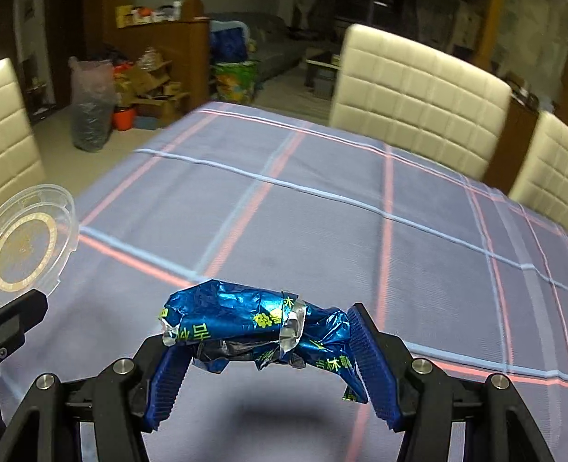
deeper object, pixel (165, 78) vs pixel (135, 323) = Pixel (165, 78).
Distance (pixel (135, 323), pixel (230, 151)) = 26.6 centimeters.
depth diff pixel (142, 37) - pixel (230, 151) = 133.8 centimeters.
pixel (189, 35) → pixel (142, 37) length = 46.5 centimeters.
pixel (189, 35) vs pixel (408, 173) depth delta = 125.5 centimeters.
